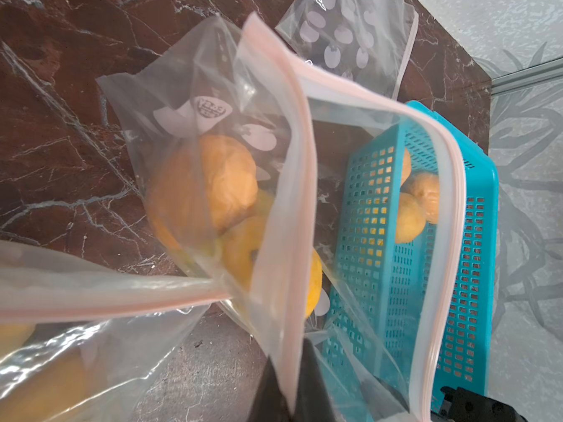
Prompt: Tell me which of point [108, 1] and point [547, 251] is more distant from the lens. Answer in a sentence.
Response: Given point [108, 1] and point [547, 251], the farther one from the lens is point [547, 251].

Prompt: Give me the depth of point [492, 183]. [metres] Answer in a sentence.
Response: The camera depth at point [492, 183] is 0.415 m.

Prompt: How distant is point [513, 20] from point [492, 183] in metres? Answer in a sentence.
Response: The distance from point [492, 183] to point [513, 20] is 0.365 m.

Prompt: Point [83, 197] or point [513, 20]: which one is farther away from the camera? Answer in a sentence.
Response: Comparing point [513, 20] and point [83, 197], the more distant object is point [513, 20].

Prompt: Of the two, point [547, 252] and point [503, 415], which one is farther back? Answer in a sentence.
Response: Between point [547, 252] and point [503, 415], the more distant from the lens is point [547, 252].

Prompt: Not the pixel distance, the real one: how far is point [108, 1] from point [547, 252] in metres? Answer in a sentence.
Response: Measured point to point, point [108, 1] and point [547, 252] are 0.853 m apart.

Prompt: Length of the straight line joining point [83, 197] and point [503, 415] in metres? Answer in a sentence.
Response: Point [83, 197] and point [503, 415] sit about 0.327 m from each other.

